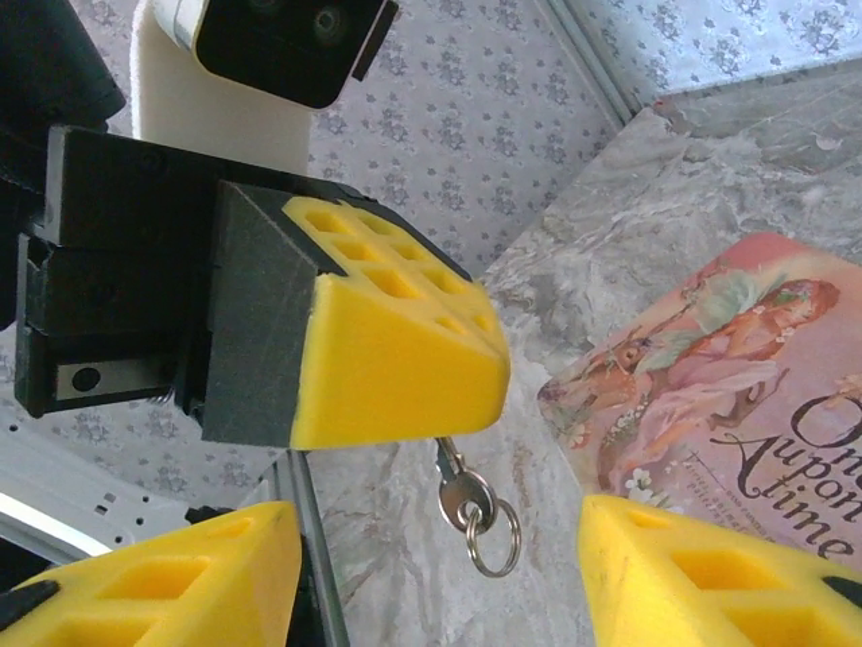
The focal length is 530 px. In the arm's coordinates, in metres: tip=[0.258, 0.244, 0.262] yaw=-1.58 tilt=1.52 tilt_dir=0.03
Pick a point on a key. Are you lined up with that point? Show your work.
Key: pixel (461, 498)
Spot straight below the gripper: below the picture
Error right in the picture ≈ -0.001 m
Error up in the picture ≈ 0.012 m
Picture right, in the arm's axes = (cos(yaw), sin(yaw)) = (cos(-1.58), sin(-1.58)) = (-0.009, -1.000)
Picture up, in the arm's axes = (-sin(yaw), cos(yaw)) = (1.000, -0.009)
Move = error right · picture right + error up · picture up = -0.001 · (-0.009, -1.000) + 0.012 · (1.000, -0.009) = (0.012, 0.001) m
Goal = tip + move = (0.258, 0.244) + (0.012, 0.001) = (0.270, 0.245) m
Length of the move = √(0.012² + 0.001²) = 0.012 m
Lined up (within 0.02 m)? 0.012 < 0.02, so yes
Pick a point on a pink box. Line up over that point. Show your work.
Pink box: pixel (714, 391)
Spot straight below the gripper: below the picture
Error right in the picture ≈ 0.060 m
Error up in the picture ≈ 0.153 m
Picture right, in the arm's axes = (cos(yaw), sin(yaw)) = (cos(-1.58), sin(-1.58)) = (-0.009, -1.000)
Picture up, in the arm's axes = (-sin(yaw), cos(yaw)) = (1.000, -0.009)
Move = error right · picture right + error up · picture up = 0.060 · (-0.009, -1.000) + 0.153 · (1.000, -0.009) = (0.152, -0.061) m
Goal = tip + move = (0.258, 0.244) + (0.152, -0.061) = (0.410, 0.183) m
Length of the move = √(0.152² + (-0.061)²) = 0.164 m
Already lined up (within 0.02 m)? 0.164 ≥ 0.02, so no
